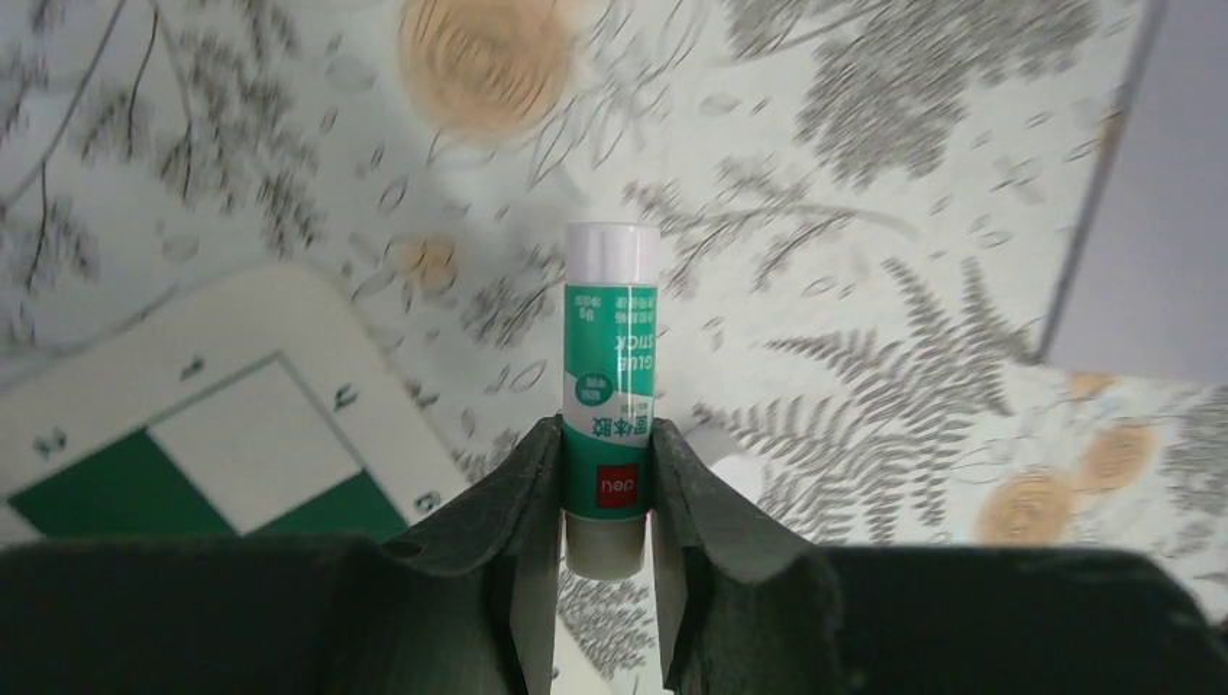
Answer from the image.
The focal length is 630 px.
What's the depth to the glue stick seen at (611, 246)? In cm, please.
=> 12.0 cm.
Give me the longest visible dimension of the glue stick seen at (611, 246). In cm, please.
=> 7.3 cm.
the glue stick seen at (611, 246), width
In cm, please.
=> 1.8 cm.
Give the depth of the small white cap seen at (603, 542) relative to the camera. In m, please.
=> 0.128 m.
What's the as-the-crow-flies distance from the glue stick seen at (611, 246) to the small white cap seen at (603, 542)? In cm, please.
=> 6.0 cm.
